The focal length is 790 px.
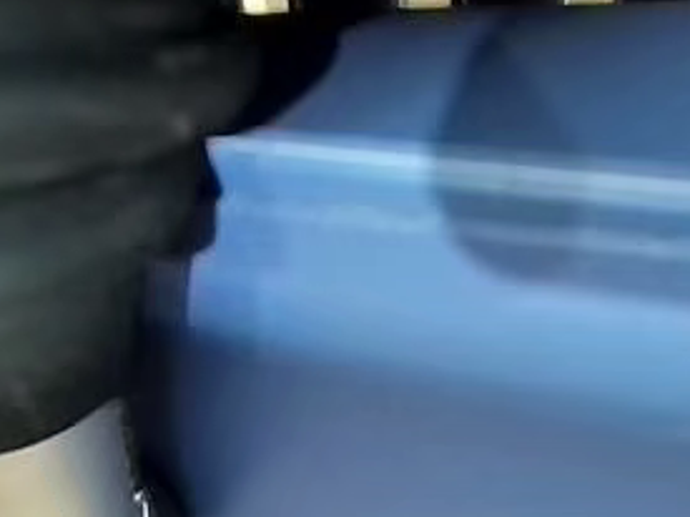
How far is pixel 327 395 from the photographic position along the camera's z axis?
80 millimetres

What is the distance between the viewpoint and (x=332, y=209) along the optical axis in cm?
7.2

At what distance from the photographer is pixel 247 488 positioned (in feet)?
0.300

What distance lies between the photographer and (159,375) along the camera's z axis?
0.288 feet

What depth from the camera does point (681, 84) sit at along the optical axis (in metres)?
0.073

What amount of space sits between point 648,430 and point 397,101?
0.125ft

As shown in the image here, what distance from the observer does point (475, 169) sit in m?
0.069

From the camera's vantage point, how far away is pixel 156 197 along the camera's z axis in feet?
0.242

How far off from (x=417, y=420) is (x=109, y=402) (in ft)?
0.109

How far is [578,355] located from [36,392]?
0.052 m

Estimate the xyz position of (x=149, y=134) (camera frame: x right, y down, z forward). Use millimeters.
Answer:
(-17, -11, 71)

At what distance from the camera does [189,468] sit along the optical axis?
0.093m

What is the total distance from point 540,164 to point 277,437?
1.59 inches

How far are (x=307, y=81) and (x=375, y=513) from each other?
47 millimetres

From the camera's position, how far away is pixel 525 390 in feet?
0.238

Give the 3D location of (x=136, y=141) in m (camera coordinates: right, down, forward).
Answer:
(-0.018, -0.010, 0.070)

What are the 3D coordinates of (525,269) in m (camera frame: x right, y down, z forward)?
(0.016, 0.001, 0.069)

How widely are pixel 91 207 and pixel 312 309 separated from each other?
0.87 inches
